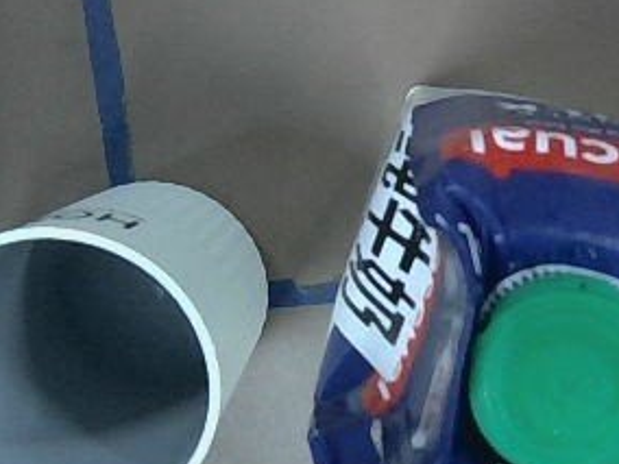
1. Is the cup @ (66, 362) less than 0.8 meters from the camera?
Yes.
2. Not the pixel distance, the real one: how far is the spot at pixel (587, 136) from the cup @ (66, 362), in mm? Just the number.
233
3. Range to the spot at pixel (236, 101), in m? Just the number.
0.345
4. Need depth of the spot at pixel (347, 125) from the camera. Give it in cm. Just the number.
34.2
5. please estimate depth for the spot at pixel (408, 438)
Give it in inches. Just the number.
6.5
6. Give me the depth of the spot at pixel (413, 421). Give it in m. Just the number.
0.168
